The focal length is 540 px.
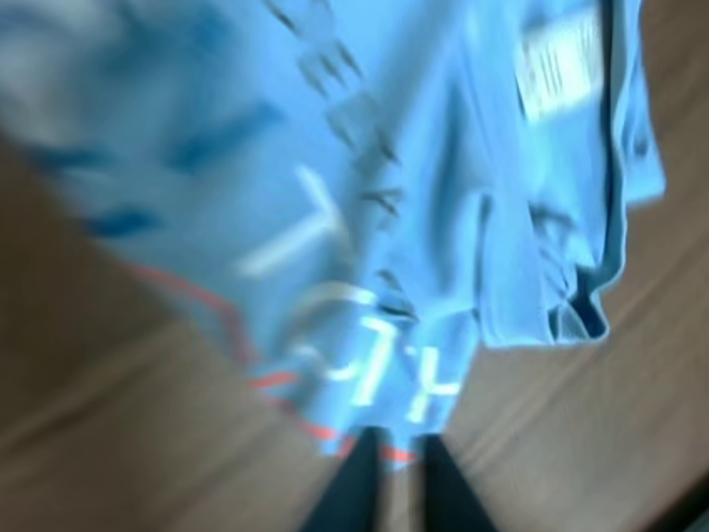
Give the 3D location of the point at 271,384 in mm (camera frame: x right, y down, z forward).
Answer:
(-35, 51, 238)

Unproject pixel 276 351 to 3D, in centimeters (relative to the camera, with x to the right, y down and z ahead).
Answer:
(-3.2, 3.5, 23.0)

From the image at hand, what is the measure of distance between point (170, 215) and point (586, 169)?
182 mm

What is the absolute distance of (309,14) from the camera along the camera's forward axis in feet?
0.61

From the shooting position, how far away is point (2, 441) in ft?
0.70

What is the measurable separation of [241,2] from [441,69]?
7.5 centimetres

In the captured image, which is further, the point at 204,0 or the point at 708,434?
the point at 708,434

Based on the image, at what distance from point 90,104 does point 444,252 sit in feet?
0.47

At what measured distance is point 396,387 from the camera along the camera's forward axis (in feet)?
0.84

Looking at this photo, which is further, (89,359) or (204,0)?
(89,359)

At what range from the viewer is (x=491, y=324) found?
0.853 feet

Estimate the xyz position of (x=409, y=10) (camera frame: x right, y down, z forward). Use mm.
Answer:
(20, -93, 195)

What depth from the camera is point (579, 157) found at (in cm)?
24.2

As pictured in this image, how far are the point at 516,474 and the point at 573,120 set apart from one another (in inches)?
8.04

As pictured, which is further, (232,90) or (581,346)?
(581,346)

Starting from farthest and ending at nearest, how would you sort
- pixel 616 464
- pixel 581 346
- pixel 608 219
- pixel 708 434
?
pixel 708 434 → pixel 616 464 → pixel 581 346 → pixel 608 219

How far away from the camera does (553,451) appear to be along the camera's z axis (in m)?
0.32

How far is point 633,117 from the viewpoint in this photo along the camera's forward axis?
0.24 m

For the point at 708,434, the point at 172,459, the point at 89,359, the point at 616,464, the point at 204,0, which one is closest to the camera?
the point at 204,0

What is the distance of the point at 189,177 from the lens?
0.644ft

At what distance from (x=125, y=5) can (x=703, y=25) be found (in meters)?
0.25

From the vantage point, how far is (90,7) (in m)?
0.17

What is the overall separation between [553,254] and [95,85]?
20.0cm
